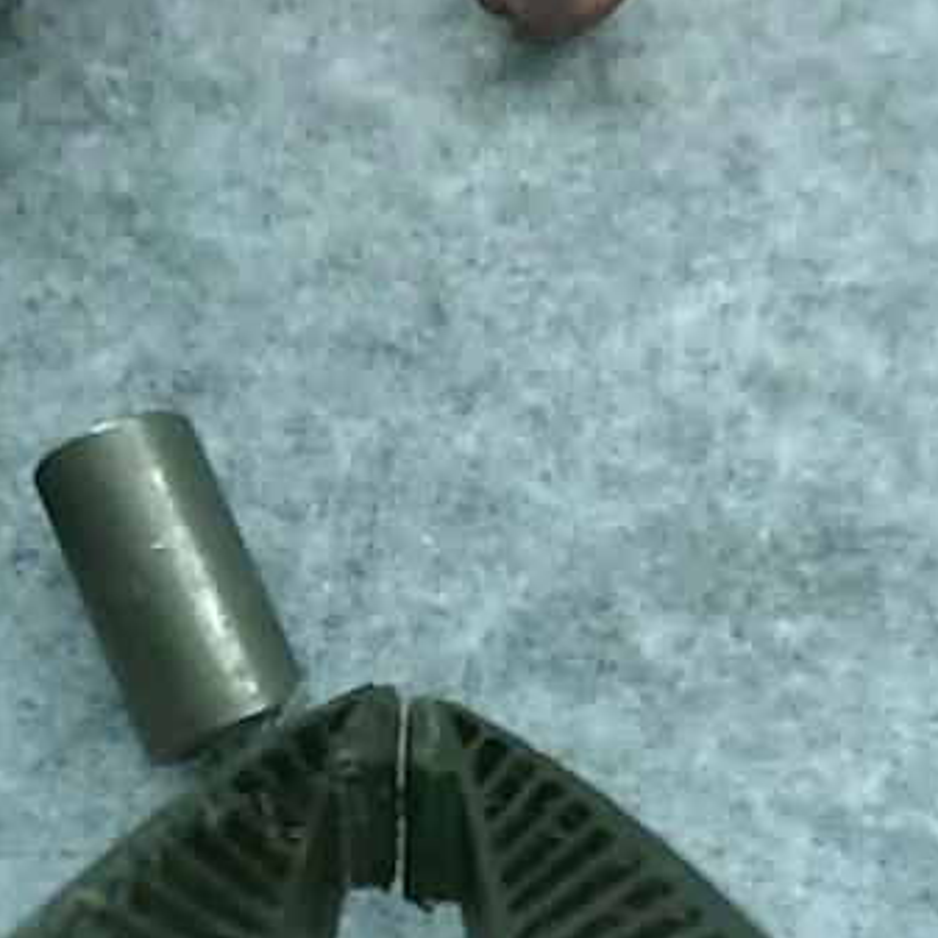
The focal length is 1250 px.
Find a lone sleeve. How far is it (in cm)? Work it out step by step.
Position in the image: (162, 585)
Opposite edges: (105, 426), (233, 738)
Apparent span = √((233 - 105)² + (738 - 426)²) = 337 px
Real span ≈ 3.5 cm
Depth = focal length · real span / apparent span = 1250 · 3.5 / 337 = 13.0 cm
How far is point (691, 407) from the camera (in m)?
0.139
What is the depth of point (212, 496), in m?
0.135
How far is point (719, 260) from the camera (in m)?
0.141
